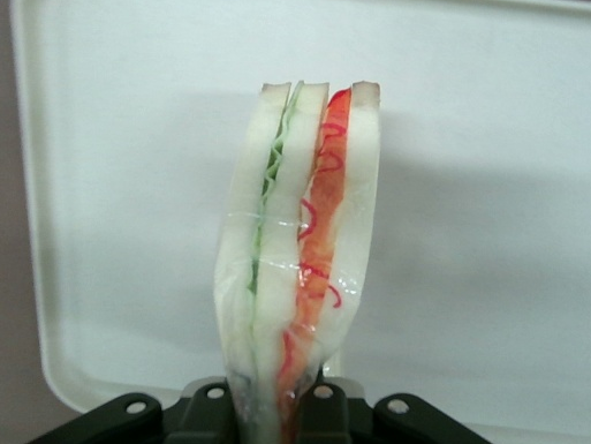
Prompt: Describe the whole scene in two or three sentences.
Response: A sandwich in clear plastic wrap is held between black gripper fingers at the bottom of the view. It has white bread with a green layer and an orange-red layer between the slices. Behind it is a pale tray with rounded corners.

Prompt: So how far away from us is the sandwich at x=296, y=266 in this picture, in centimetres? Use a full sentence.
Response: The sandwich at x=296, y=266 is at a depth of 13.6 centimeters.

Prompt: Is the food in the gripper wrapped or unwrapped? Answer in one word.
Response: Wrapped

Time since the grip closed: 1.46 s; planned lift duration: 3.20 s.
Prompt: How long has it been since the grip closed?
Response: 1.46 s

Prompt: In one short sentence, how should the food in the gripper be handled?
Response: Grip it gently so the soft bread isn't crushed.

